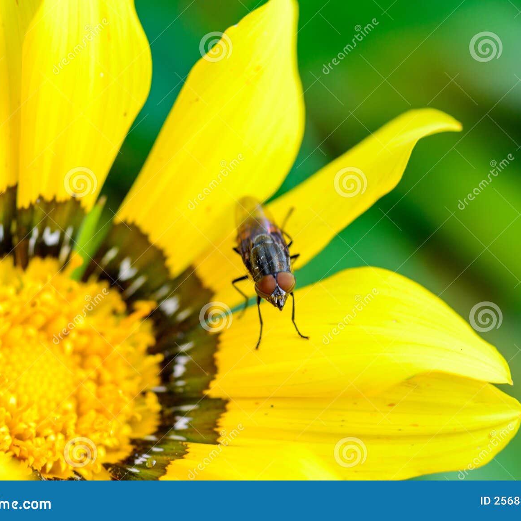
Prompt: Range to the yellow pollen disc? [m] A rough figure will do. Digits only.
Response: 0.09

